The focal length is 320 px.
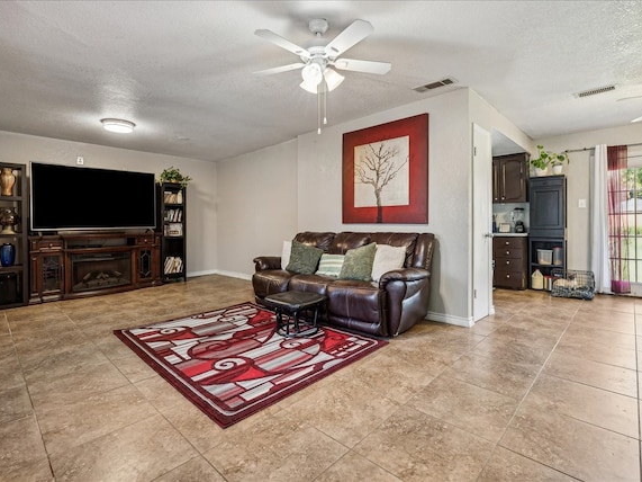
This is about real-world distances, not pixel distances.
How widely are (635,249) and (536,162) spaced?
180 centimetres

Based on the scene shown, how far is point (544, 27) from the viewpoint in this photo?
7.50 feet

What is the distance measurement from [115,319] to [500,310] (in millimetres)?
4651

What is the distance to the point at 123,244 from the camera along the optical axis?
18.1 ft

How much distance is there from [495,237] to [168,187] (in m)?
5.92

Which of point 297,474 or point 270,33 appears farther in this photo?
point 270,33

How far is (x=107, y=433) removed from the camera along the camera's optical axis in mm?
1665

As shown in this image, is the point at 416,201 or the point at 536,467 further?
the point at 416,201

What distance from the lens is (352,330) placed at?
3.22m

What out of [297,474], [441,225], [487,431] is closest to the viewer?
[297,474]

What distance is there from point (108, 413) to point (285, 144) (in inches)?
185

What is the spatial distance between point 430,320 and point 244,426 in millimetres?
2533

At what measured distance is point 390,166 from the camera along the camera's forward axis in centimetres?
400

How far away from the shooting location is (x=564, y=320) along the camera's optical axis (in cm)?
359

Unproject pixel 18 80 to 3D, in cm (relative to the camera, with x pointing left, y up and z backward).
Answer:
(291, 154, -305)

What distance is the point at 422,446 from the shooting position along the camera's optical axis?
1580 millimetres

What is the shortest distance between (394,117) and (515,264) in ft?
10.6

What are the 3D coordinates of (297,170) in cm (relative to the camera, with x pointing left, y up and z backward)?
(40, 117, -533)

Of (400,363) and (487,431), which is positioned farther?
(400,363)

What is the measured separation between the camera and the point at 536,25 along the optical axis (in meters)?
2.26

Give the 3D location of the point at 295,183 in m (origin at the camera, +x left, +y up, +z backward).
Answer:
(0.45, 1.00, -5.52)

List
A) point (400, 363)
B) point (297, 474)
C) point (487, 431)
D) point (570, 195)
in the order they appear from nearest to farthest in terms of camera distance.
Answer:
1. point (297, 474)
2. point (487, 431)
3. point (400, 363)
4. point (570, 195)

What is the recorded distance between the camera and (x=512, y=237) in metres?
5.28
